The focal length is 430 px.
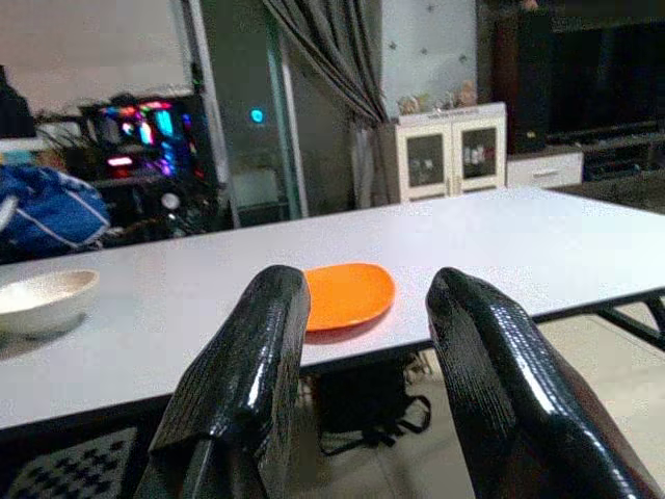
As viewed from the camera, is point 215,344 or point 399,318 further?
point 399,318

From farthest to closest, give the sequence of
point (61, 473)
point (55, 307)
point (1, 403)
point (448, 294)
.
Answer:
point (61, 473) > point (55, 307) > point (1, 403) > point (448, 294)

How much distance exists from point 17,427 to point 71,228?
0.84 meters

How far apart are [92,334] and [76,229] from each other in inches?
26.39

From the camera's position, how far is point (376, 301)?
55.7 cm

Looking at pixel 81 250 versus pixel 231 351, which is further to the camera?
pixel 81 250

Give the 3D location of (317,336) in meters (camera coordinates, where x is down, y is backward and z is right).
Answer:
(0.103, -0.504, -0.024)

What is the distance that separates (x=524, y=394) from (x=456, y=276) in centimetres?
3.4

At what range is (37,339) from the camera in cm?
57.0

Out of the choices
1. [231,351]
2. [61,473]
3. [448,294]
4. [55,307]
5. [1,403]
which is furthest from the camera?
[61,473]

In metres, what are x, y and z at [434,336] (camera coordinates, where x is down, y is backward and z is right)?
(0.021, -0.102, 0.023)

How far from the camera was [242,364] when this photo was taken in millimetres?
64

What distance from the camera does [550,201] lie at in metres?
0.96

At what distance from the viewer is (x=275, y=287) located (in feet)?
0.27

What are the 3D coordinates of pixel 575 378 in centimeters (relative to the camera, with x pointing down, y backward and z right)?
(1.9, -6.3, 3.5)

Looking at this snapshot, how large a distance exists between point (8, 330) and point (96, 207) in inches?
28.89

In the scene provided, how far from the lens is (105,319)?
0.61 m

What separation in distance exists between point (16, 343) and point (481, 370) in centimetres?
68.3

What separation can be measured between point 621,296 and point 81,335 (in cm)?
69.1

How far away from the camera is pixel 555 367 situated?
63 mm

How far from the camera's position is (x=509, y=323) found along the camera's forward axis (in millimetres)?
71

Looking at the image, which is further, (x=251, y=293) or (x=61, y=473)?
(x=61, y=473)

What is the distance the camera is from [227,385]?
0.06 m
